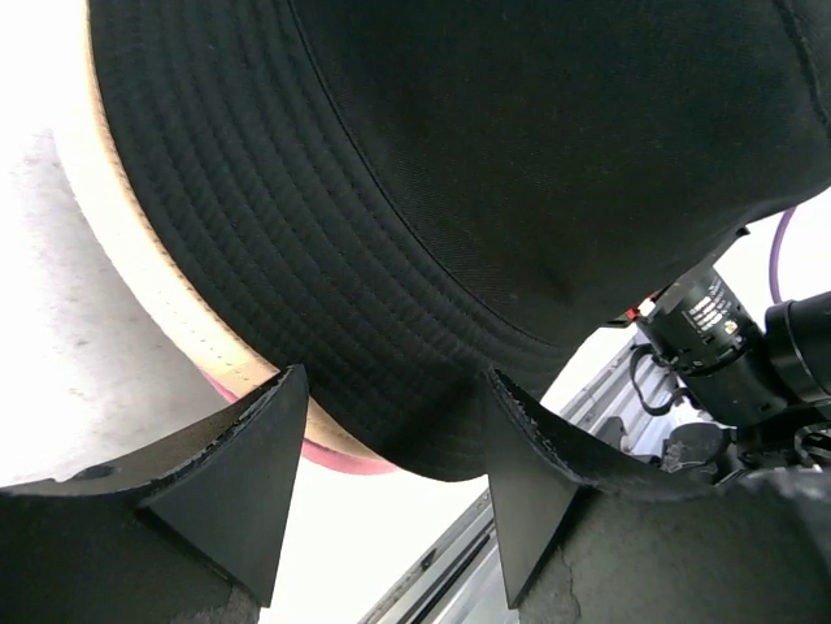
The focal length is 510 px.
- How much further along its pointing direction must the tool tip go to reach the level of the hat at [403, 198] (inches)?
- About 1.1 inches
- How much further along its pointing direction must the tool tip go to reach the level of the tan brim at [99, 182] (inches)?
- About 1.0 inches
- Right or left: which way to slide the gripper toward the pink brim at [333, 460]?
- Left
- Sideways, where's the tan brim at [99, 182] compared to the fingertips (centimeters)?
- Left: 7.5 centimeters
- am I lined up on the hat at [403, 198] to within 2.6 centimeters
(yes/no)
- No
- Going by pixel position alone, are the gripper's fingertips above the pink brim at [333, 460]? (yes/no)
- Yes
